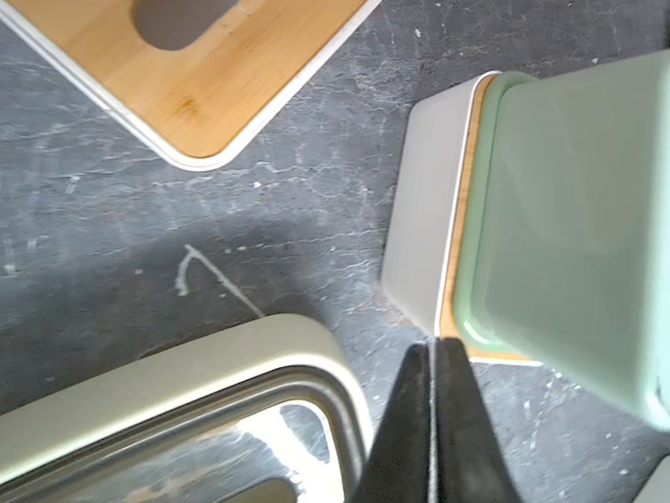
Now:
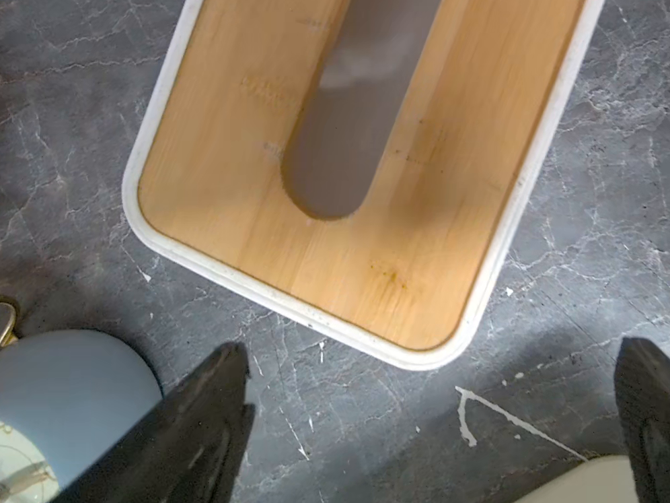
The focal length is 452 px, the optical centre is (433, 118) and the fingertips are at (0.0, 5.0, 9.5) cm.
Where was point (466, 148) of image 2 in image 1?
[271, 44]
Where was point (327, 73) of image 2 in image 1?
out of view
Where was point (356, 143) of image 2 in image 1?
[194, 11]
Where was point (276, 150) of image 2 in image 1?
out of view
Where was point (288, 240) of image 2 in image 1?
[116, 48]
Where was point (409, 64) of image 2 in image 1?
out of view
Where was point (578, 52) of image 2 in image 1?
[356, 22]
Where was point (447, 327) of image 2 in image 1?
[213, 149]
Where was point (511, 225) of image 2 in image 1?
[282, 100]
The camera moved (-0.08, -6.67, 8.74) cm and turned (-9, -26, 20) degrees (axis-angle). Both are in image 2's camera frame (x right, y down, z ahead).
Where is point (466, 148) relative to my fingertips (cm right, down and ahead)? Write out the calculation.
Match in image 1: (271, 44)
Lens distortion: small
Without the rotation = (271, 44) rotated by (9, 26, -20) degrees = (450, 0)
Disparity in y = 0 - 148 = -148 px
Pixels from centre = 0 - 118 = -118 px
Depth = (focal length * move down - pixels from centre * move ahead) / disparity = (452 * (-6.67) - (-118) * 8.74) / (-148) = (-3014.84 - (-1031.32)) / (-148) = -1983.52 / (-148) = 13.4 cm
Right of the camera = (x - centre x) * depth / focal length = (466 - 433) * 13.4 / 452 = 1.0 cm
Down from the camera = (y - centre y) * depth / focal length = (148 - 118) * 13.4 / 452 = 0.9 cm
Offset = (right, down, depth) - fingertips = (1.0, 0.9, 13.4) - (0.0, 5.0, 9.5) = (1.0, -4.1, 3.9) cm
Between the fingers? no
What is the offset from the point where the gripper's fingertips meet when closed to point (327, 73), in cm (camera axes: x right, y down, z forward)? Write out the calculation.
Match in image 1: out of view, so can't triangulate
Depth by eye ≈ 14.8 cm
Right of the camera = (x - centre x) * depth / focal length = (327 - 433) * 14.8 / 452 = -3.5 cm
Down from the camera = (y - centre y) * depth / focal length = (73 - 118) * 14.8 / 452 = -1.5 cm
Offset = (right, down, depth) - fingertips = (-3.5, -1.5, 14.8) - (0.0, 5.0, 9.5) = (-3.5, -6.5, 5.3) cm
Between the fingers? no
